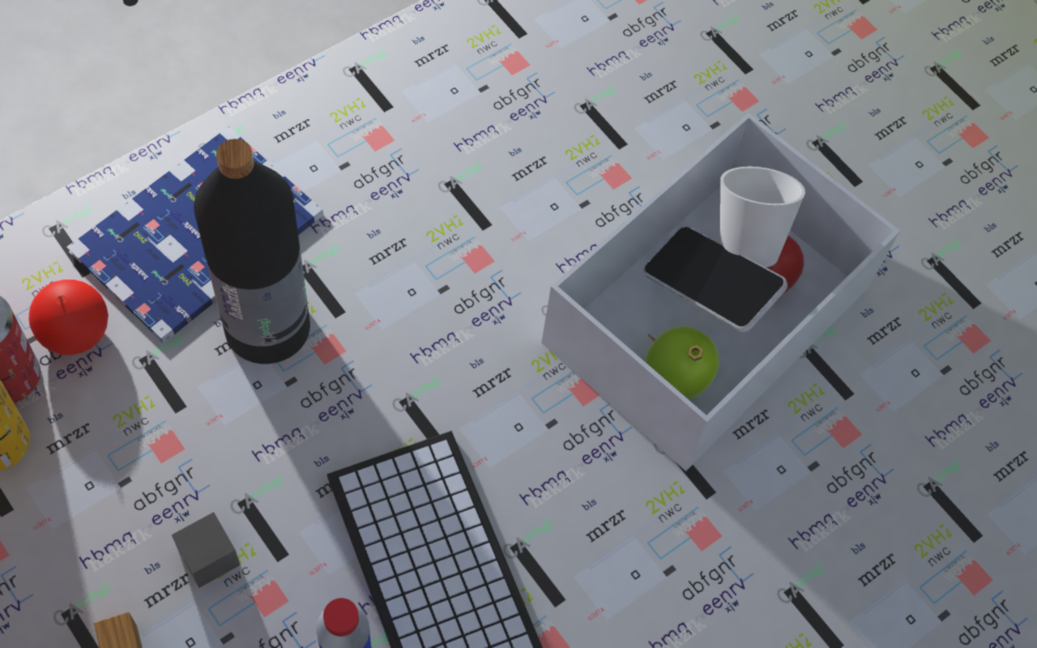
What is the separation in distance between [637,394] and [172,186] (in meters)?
0.550

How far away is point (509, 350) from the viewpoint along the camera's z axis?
149.7cm

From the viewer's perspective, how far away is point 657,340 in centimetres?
144.4

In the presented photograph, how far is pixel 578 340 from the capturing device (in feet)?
4.697

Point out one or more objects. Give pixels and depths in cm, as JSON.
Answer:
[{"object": "block", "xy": [206, 549], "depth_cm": 133.2}, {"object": "cup", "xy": [757, 220], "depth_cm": 141.2}]

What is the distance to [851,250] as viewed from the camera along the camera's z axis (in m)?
1.527

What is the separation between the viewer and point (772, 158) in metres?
1.523

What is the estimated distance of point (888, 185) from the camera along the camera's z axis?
1.624 metres

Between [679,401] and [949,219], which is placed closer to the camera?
[679,401]

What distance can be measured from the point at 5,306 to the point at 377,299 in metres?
0.371

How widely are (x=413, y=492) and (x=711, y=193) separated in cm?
48.3

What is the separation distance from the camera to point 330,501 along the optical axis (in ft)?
4.618

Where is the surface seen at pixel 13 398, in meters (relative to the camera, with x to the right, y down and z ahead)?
(-0.496, 0.073, 1.421)

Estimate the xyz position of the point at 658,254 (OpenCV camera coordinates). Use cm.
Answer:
(14.3, -7.1, 148.5)

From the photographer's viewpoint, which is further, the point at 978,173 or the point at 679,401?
the point at 978,173

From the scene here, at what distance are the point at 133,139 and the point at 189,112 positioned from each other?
0.365ft

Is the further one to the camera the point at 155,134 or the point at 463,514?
the point at 155,134

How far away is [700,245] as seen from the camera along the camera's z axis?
1.470 m
